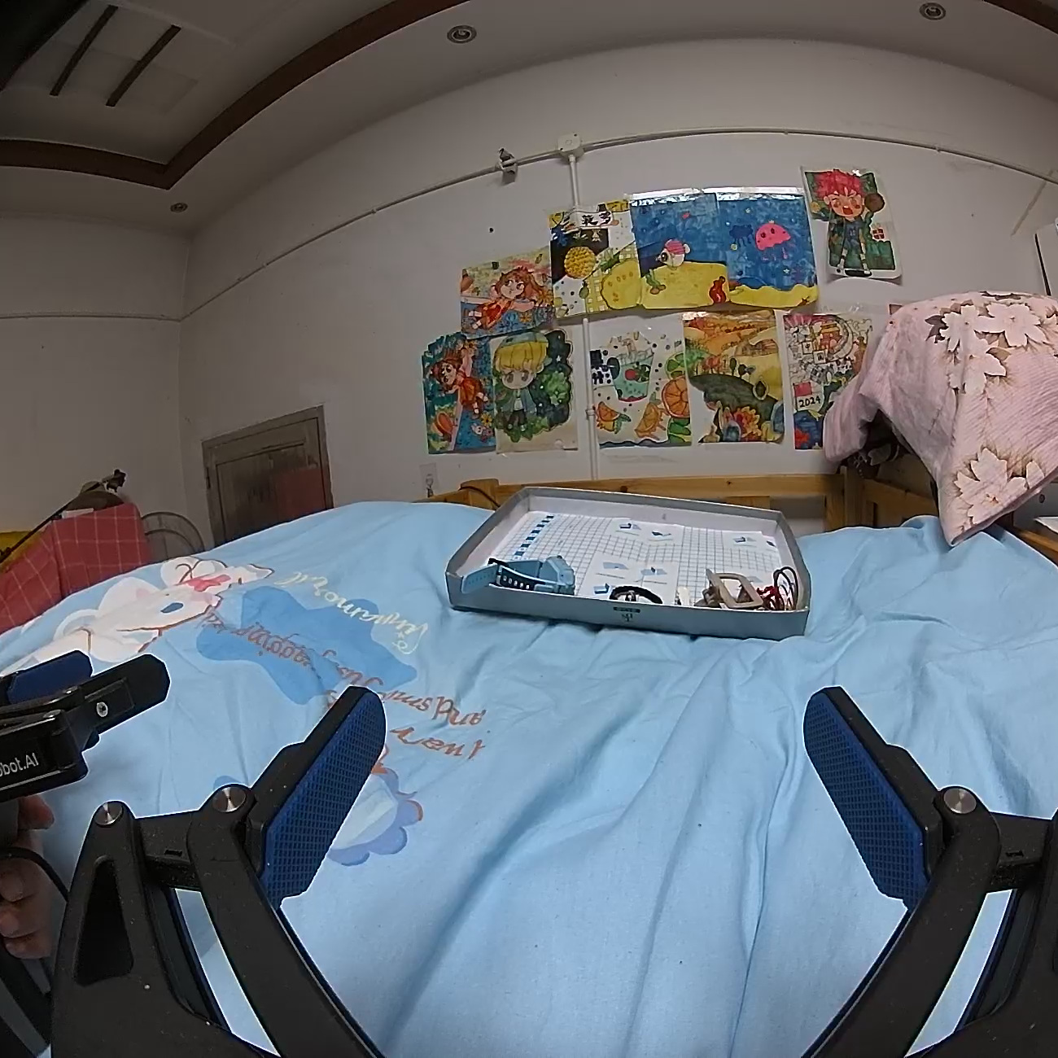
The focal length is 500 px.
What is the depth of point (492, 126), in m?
1.22
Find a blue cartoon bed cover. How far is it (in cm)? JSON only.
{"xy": [592, 846], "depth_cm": 19.5}
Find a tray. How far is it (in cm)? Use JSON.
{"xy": [570, 519], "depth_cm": 66.0}
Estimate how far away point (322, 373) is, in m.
1.59
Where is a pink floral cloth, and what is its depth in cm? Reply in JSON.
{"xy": [1008, 391], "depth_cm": 42.6}
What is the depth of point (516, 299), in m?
1.35
